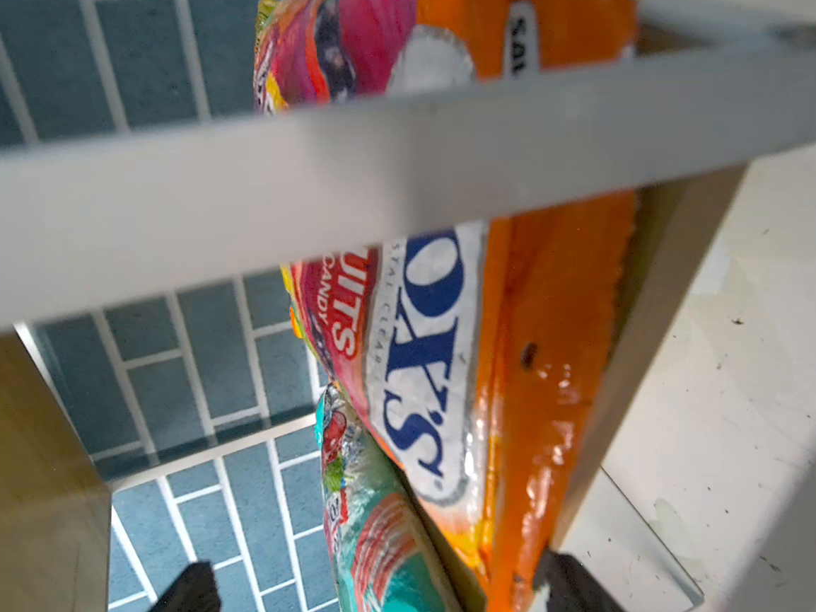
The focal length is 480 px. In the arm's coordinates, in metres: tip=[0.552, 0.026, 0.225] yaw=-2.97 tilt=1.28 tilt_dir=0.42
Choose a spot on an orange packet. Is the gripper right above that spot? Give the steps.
Orange packet: pixel (514, 343)
Where the gripper would land: (496, 538)
Offset right in the picture ~ -0.012 m (measured parallel to the ground, though from here the point appears right of the landing spot)
Offset up in the picture ~ 0.040 m
Picture right, in the arm's axes = (cos(yaw), sin(yaw)) = (cos(-2.97), sin(-2.97)) = (-0.985, -0.171)
Picture up, in the arm's axes = (-sin(yaw), cos(yaw)) = (0.171, -0.985)
Move = offset right * picture right + offset up * picture up = -0.012 * (-0.985, -0.171) + 0.040 * (0.171, -0.985) = (0.019, -0.037) m
Goal = tip + move = (0.552, 0.026) + (0.019, -0.037) = (0.571, -0.011) m
Length of the move = sqrt(0.019**2 + (-0.037)**2) = 0.042 m
Lined up (within 0.02 m)? 0.042 >= 0.02, so no
